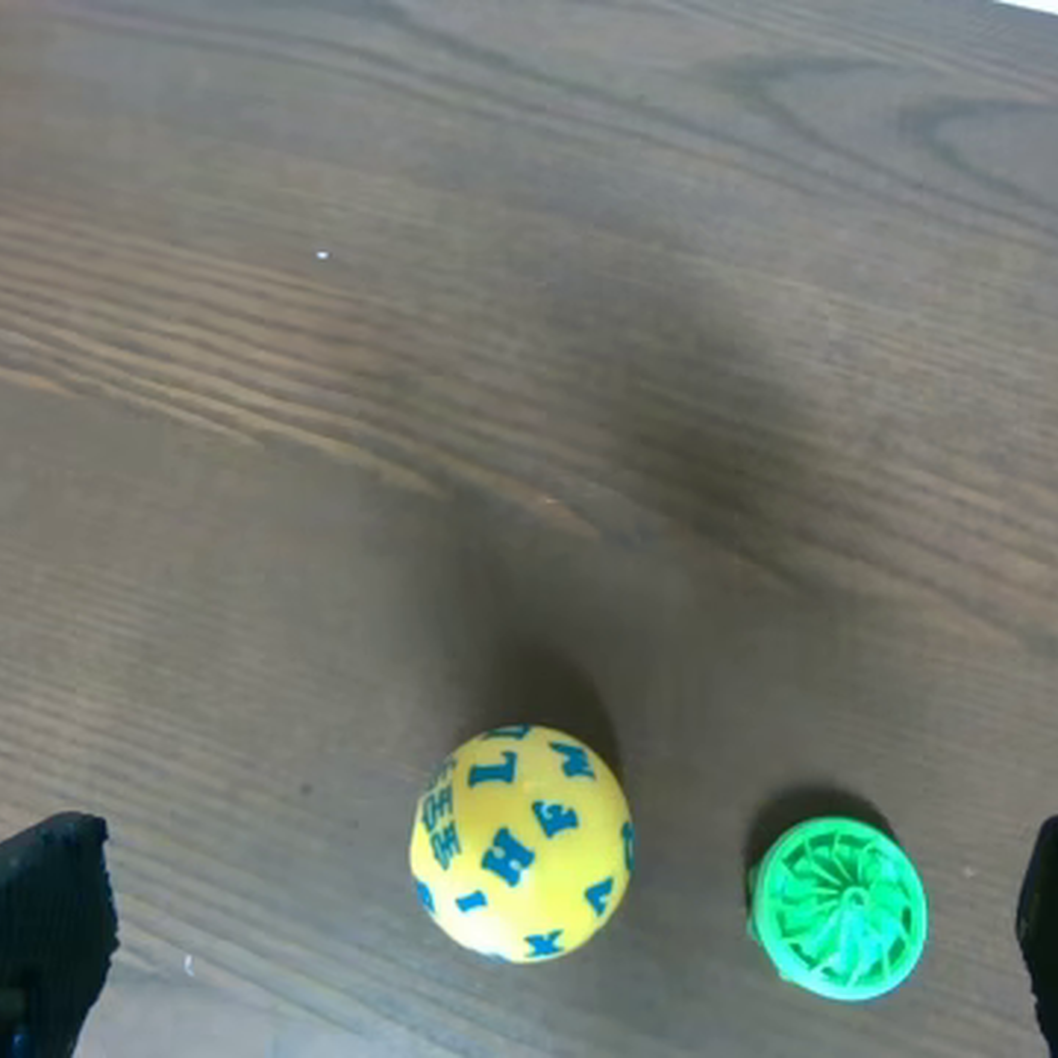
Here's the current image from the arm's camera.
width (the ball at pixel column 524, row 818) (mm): 62
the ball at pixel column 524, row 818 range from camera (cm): 25.5
